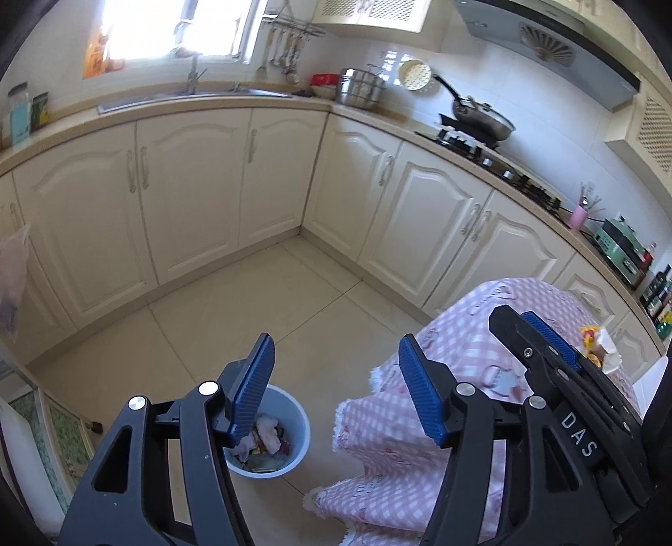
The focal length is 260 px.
the spot at pixel (458, 142) vs the spot at pixel (378, 271), which is further away
A. the spot at pixel (458, 142)
B. the spot at pixel (378, 271)
Answer: B
How far into the scene is the spot at pixel (268, 69), counting from the camera?
A. 116.8 cm
B. 80.8 cm
Answer: A
Which has the larger depth value, the spot at pixel (332, 56) or the spot at pixel (348, 166)?
A. the spot at pixel (348, 166)
B. the spot at pixel (332, 56)
Answer: B
Does the camera see the spot at pixel (206, 243) from a shorter distance than the spot at pixel (464, 318)?
A. Yes
B. No
Answer: B
What's the straight distance from the spot at pixel (348, 166) over to the spot at pixel (464, 318)?
A. 25.5 cm
B. 49.7 cm
C. 96.7 cm
Answer: C
